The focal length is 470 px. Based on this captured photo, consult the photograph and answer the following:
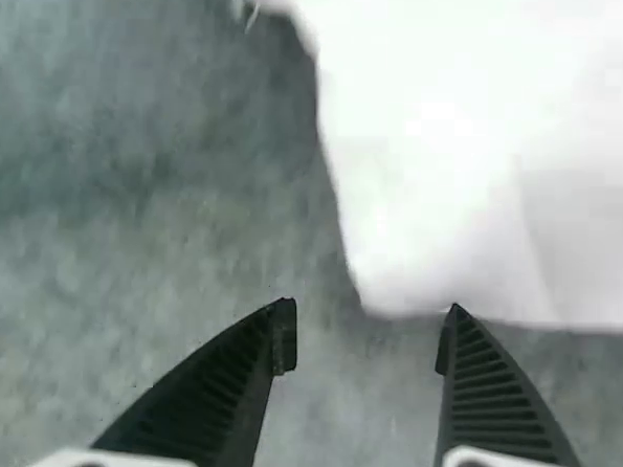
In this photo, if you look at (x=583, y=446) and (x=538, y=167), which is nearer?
(x=538, y=167)

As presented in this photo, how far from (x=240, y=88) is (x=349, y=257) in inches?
2.27

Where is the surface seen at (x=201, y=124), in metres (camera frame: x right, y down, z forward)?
(-0.030, -0.030, 0.130)

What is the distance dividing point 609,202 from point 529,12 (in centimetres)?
5.9

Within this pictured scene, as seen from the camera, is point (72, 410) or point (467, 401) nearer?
point (467, 401)

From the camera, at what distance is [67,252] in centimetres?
14.6

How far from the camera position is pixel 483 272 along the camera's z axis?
0.474ft

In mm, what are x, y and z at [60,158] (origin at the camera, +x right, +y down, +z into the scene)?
(-70, -21, 135)

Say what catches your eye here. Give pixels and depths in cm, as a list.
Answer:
- white shirt [488, 143]: 12.9 cm

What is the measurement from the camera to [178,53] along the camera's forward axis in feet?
0.405

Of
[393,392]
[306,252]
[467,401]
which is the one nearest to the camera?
[467,401]

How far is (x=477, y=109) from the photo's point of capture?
12.5cm

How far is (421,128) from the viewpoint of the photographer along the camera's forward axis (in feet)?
0.419

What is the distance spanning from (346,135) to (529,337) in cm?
9.1

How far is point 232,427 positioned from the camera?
0.287 ft

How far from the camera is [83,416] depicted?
0.172 meters

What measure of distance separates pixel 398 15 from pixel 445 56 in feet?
0.052

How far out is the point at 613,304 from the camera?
14.7 centimetres
